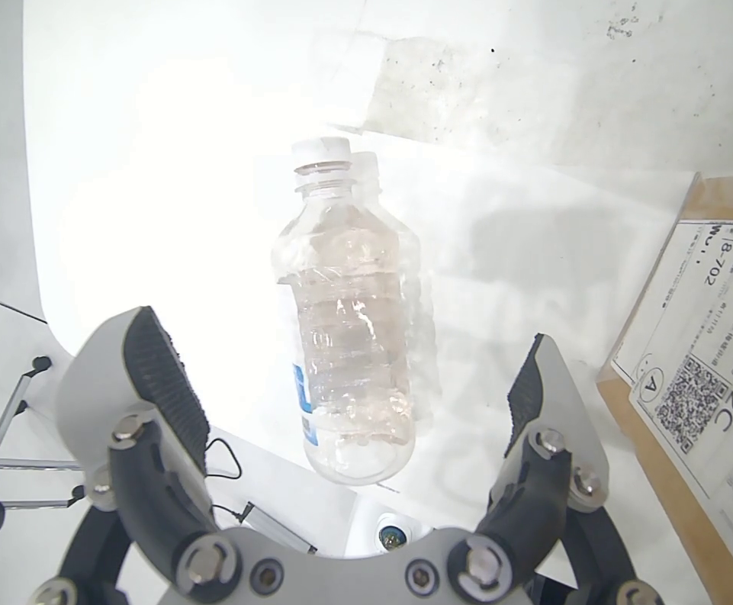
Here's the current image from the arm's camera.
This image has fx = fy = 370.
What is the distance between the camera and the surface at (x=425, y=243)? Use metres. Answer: 0.211 metres
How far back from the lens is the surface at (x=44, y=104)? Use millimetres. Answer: 266 millimetres
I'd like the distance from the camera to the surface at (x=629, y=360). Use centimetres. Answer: 17.2 centimetres
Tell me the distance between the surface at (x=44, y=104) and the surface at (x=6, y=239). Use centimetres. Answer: 139.8 centimetres
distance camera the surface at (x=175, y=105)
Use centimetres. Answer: 23.4 centimetres
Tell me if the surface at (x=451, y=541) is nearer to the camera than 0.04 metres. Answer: No
